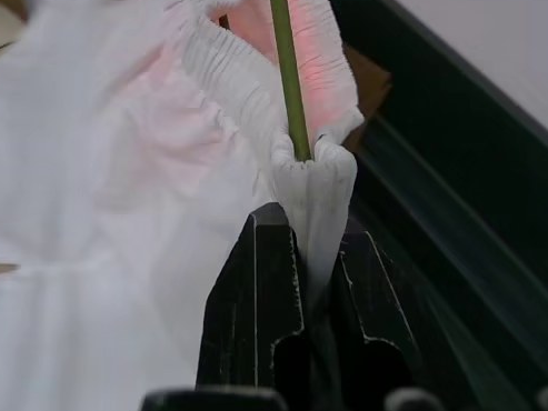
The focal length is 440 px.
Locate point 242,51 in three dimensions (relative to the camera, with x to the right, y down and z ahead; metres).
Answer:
(-0.007, -0.036, 0.101)

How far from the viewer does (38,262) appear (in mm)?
277

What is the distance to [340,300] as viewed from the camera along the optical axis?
67mm

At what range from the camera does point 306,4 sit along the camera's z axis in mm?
108

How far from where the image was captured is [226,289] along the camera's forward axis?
0.217 feet

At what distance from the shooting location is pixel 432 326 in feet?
0.207

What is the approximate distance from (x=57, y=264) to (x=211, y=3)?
0.687ft

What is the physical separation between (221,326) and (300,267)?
0.016m

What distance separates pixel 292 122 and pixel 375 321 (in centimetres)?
3.9

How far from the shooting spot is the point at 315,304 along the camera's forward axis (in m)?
0.071

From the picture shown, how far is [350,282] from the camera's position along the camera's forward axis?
66 millimetres

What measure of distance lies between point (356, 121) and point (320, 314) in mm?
40

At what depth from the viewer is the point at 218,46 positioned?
0.345 ft

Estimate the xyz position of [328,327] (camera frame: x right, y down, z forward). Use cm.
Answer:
(0.8, 1.9, 6.9)
